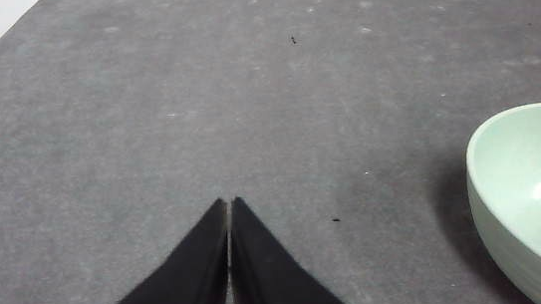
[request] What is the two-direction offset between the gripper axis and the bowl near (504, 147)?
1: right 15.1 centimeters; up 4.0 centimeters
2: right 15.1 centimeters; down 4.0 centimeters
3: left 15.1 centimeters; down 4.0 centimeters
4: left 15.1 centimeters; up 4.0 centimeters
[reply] 2
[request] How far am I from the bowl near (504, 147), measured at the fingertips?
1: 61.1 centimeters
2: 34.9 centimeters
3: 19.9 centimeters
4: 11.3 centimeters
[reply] 3
